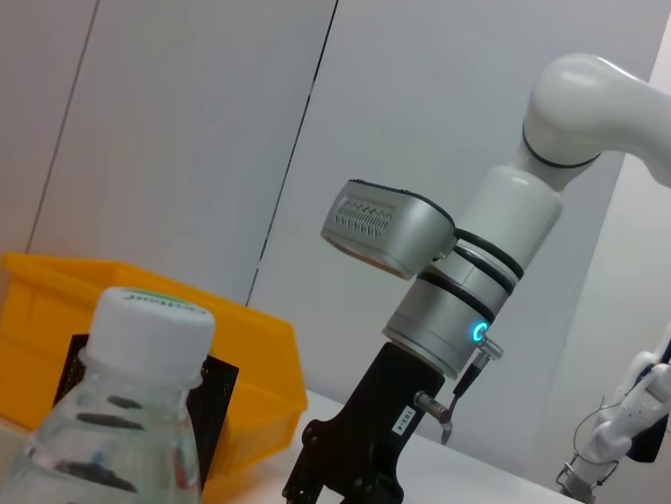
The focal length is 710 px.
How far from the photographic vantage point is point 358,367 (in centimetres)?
92.2

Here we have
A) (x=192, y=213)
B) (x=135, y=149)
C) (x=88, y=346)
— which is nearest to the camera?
(x=88, y=346)

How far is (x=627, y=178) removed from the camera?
241.8 centimetres

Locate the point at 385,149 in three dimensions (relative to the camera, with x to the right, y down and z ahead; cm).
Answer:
(6.5, -13.3, 91.5)

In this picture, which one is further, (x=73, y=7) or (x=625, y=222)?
(x=625, y=222)

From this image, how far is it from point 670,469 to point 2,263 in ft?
7.788

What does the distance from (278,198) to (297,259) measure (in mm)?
88

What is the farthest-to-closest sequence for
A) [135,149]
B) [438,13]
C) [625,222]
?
[625,222] > [438,13] > [135,149]

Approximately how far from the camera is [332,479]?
43.9cm

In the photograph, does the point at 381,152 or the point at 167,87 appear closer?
the point at 167,87

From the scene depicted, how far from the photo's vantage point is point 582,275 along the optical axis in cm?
84.6

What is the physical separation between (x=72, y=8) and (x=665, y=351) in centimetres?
190.7

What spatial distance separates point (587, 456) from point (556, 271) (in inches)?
49.95

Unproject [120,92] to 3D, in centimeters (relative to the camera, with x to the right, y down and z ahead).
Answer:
(-18.6, -13.8, 61.5)

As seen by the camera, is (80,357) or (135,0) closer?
(80,357)

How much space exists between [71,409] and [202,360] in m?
0.036

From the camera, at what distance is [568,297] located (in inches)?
33.43

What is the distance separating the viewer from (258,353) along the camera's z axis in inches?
23.75

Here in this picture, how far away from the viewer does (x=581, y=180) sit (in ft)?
2.785

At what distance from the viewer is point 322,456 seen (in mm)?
446

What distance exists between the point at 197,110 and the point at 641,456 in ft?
5.397

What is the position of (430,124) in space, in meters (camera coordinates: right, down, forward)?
(0.120, -0.161, 0.900)

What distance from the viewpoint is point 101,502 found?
0.175 m
